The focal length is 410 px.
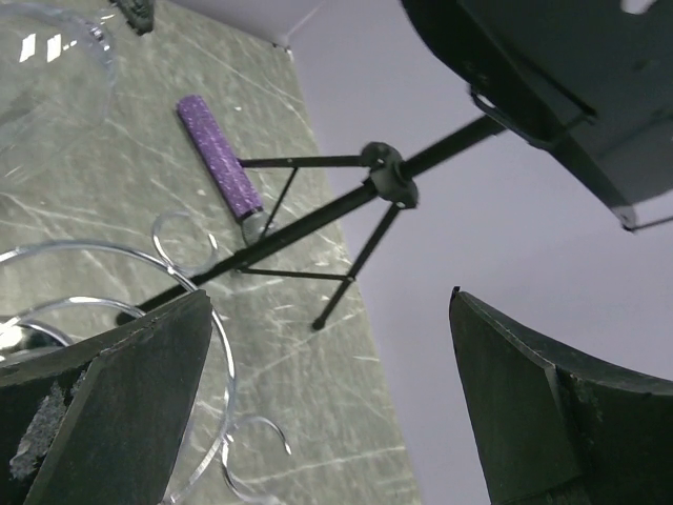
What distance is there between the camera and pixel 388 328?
0.72 m

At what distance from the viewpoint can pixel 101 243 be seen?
451mm

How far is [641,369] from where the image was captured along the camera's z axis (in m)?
0.49

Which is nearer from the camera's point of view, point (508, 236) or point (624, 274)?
point (624, 274)

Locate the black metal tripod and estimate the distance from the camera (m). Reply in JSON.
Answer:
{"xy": [384, 179], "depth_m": 0.370}

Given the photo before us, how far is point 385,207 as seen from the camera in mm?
721

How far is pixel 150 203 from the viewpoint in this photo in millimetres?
516

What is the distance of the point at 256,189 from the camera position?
2.131 feet

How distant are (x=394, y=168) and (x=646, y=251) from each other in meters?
0.34

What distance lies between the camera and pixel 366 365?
0.70 meters

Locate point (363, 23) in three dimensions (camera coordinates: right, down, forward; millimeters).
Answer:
(33, -402, 729)

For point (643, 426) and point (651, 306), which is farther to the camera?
point (651, 306)

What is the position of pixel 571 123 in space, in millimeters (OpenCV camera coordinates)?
(121, -67, 218)

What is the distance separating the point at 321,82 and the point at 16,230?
1.869 ft

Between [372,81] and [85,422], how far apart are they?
2.390ft

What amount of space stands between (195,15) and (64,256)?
0.47 metres

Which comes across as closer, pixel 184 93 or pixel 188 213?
pixel 188 213

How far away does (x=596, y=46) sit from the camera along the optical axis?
180mm
